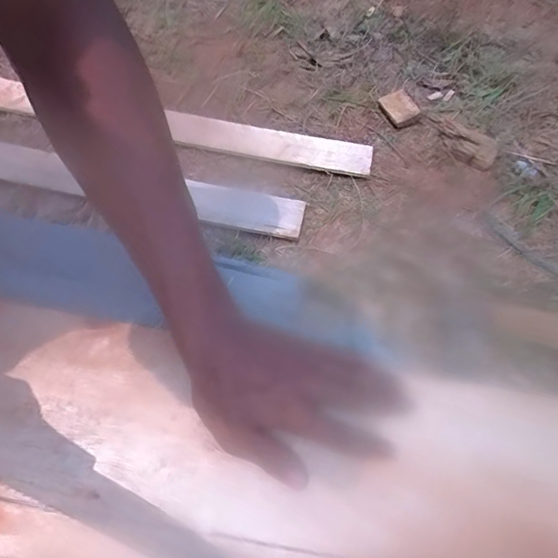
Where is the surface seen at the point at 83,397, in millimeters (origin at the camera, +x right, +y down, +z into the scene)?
(-157, 95, 349)

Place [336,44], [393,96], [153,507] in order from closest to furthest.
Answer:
[153,507] → [393,96] → [336,44]

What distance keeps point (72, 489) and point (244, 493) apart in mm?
125

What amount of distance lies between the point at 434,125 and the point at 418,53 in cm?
24.6

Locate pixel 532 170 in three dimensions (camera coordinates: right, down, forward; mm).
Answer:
(487, -208, 836)

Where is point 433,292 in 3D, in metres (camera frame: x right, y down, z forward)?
(0.243, 0.021, 0.685)

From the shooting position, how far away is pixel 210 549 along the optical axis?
30.7cm

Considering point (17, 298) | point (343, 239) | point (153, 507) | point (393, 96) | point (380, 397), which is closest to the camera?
point (153, 507)

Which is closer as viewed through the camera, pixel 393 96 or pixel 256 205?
pixel 256 205

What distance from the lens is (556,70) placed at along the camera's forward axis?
0.99m

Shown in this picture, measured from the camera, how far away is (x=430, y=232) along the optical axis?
2.443ft

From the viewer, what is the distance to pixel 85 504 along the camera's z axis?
0.31 metres

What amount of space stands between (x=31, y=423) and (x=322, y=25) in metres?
1.09

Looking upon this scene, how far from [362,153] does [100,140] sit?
60.1cm

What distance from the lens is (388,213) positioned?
754mm

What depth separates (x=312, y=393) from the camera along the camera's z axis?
0.34 m

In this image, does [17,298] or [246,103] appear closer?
[17,298]

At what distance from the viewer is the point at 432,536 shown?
319 mm

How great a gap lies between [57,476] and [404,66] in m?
1.02

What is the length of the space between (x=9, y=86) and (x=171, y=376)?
2.601 ft

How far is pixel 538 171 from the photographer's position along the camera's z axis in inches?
32.97

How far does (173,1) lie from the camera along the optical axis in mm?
1109

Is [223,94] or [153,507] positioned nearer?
[153,507]
